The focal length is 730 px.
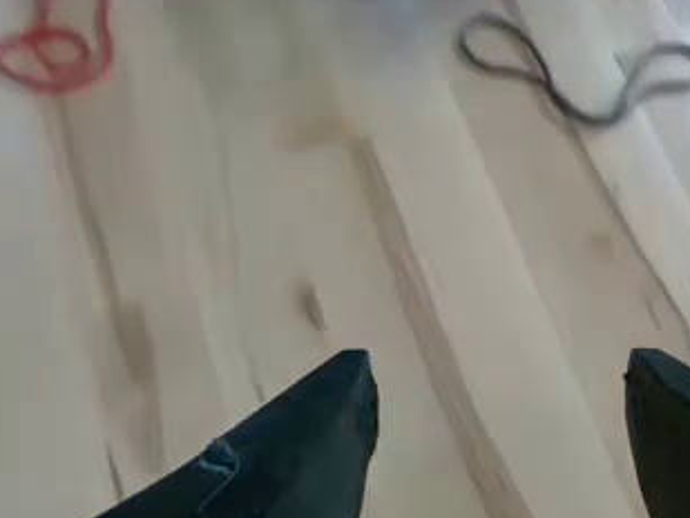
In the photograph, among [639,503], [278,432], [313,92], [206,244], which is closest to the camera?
[278,432]

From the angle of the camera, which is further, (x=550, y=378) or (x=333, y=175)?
(x=333, y=175)

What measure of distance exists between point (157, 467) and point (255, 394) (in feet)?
0.138

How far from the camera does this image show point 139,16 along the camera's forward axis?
0.341m

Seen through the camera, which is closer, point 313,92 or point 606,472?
point 606,472

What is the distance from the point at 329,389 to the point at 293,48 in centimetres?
27.3

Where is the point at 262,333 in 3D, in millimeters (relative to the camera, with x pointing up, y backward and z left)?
(-29, -288, 31)

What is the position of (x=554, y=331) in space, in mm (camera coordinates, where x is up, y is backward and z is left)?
(-30, -292, -87)

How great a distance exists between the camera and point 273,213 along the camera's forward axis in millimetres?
308

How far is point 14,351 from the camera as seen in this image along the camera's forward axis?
28.3 cm

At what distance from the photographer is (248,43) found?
33.9cm

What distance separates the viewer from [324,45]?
0.340m

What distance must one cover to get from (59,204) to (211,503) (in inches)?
10.42

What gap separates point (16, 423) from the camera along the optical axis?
0.273m

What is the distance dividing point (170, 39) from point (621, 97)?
210mm

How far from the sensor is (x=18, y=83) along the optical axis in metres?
0.326

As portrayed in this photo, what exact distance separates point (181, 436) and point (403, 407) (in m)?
0.081

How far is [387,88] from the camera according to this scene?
0.333 metres

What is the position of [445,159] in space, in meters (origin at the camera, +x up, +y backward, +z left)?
(0.044, -0.320, -0.045)

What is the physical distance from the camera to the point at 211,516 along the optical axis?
0.204ft

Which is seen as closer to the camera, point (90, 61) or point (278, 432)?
point (278, 432)

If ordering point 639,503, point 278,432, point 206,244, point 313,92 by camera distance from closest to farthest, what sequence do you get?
point 278,432
point 639,503
point 206,244
point 313,92

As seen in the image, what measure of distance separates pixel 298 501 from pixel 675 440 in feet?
0.154
